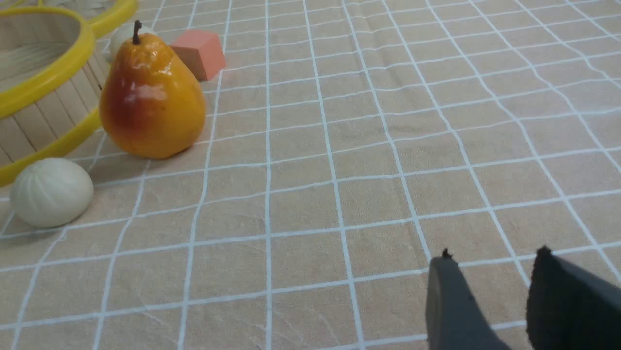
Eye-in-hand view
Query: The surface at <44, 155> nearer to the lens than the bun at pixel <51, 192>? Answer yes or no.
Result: No
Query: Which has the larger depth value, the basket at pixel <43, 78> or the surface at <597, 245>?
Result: The basket at pixel <43, 78>
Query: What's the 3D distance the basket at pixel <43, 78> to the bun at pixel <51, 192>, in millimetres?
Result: 103 millimetres
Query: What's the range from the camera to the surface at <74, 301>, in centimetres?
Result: 27.3 centimetres
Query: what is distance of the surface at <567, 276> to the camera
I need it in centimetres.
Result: 10.1 centimetres
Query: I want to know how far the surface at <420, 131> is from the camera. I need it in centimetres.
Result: 35.5 centimetres
